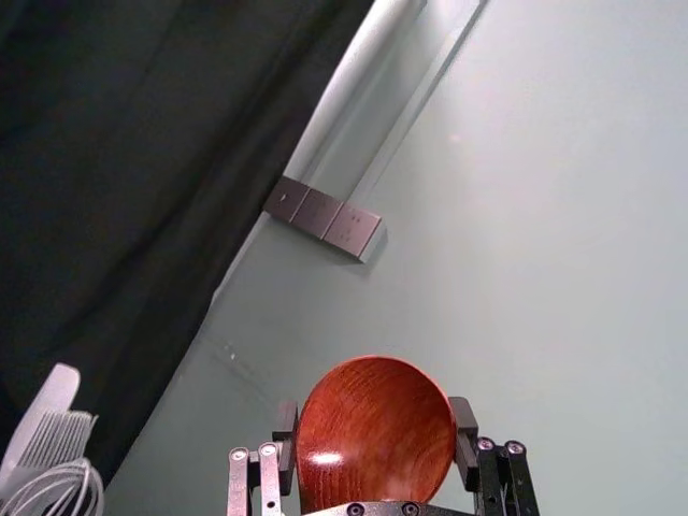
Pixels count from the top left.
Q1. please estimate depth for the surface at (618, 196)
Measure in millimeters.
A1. 665 millimeters

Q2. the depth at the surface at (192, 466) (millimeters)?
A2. 815 millimeters

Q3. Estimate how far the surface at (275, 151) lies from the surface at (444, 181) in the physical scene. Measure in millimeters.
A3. 365 millimeters

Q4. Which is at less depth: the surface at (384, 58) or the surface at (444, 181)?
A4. the surface at (444, 181)

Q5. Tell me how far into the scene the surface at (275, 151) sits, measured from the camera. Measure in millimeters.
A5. 909 millimeters

